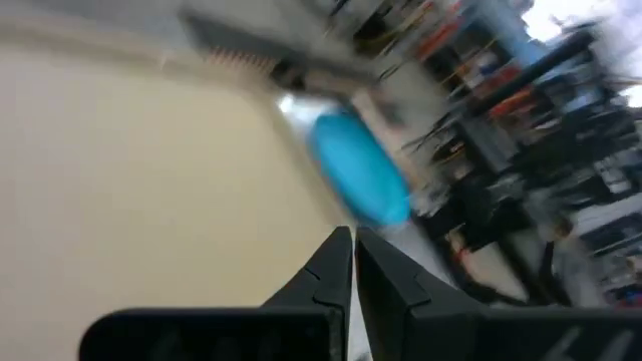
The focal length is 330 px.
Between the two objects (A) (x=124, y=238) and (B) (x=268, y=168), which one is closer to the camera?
(A) (x=124, y=238)

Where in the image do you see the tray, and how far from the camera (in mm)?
(119,181), 301 mm

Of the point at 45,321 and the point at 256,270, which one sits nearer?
the point at 45,321

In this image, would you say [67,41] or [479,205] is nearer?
[67,41]

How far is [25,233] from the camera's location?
0.771 feet

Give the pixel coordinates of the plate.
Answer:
(362, 171)

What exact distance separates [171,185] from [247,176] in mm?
100

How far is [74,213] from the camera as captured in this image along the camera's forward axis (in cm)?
26.2

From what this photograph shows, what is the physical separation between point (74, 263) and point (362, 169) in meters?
0.465

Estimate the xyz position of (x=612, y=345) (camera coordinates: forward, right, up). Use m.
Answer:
(0.036, 0.032, -0.018)

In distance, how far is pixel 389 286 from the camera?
0.067 metres

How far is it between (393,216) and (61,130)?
0.491 m

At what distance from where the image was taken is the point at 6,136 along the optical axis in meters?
0.257

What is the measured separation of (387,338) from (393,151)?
2.447 feet

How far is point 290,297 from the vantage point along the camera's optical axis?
61 millimetres

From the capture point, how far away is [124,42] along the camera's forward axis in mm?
380

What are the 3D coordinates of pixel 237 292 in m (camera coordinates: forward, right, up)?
(0.327, -0.088, -0.110)

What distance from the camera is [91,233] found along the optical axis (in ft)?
0.865

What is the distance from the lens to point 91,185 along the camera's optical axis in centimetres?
28.2
